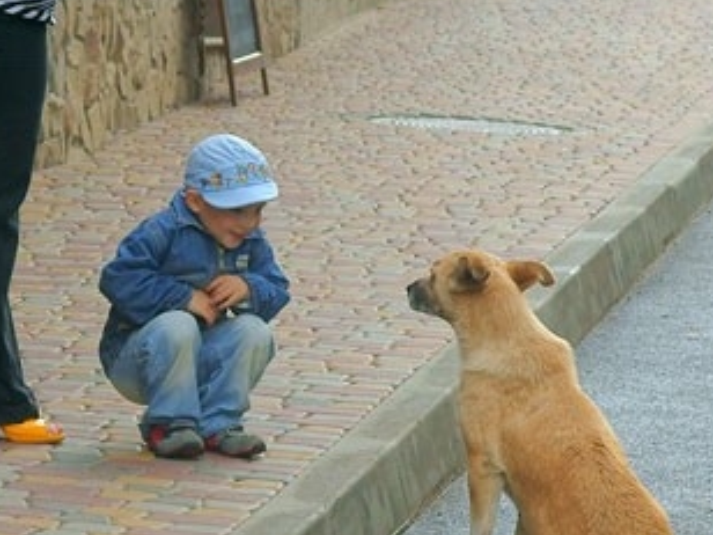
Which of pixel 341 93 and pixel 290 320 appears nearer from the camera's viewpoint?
pixel 290 320

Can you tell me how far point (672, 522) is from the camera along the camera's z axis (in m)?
7.38

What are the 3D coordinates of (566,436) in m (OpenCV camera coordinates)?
(0.43, 0.34, 6.41)

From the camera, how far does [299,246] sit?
10.5 metres

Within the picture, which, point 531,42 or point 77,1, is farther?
point 531,42

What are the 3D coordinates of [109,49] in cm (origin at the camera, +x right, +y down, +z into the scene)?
(-105, -92, 1327)

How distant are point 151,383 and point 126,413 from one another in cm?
66

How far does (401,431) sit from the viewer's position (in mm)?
7559

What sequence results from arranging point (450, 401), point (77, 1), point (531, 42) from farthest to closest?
1. point (531, 42)
2. point (77, 1)
3. point (450, 401)

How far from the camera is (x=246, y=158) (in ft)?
23.4

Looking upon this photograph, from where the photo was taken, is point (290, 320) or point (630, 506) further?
point (290, 320)

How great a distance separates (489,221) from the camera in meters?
11.0

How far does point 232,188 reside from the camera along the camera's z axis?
708 cm

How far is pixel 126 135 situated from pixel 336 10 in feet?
14.7

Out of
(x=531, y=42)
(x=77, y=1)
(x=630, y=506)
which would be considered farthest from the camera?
(x=531, y=42)

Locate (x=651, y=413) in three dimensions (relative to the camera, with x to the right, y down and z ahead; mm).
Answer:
(813, 401, 8650)

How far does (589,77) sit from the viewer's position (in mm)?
15498

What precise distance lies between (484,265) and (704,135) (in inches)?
262

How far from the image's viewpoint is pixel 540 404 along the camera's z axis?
6521 millimetres

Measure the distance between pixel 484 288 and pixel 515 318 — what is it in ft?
0.31

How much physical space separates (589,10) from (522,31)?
0.99 m

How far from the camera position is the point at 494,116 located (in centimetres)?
1414

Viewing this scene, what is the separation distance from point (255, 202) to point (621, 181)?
499 centimetres
